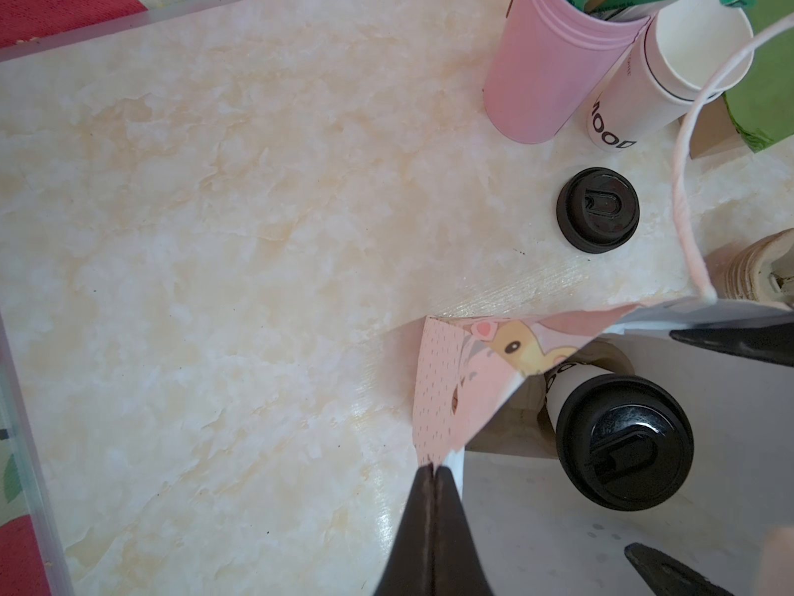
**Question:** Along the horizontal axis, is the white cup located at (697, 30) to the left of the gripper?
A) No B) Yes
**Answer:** A)

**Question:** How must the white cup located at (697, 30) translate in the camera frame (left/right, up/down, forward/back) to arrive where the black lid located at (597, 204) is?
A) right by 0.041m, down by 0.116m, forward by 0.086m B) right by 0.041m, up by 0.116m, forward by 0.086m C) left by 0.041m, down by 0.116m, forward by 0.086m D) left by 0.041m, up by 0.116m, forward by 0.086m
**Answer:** C)

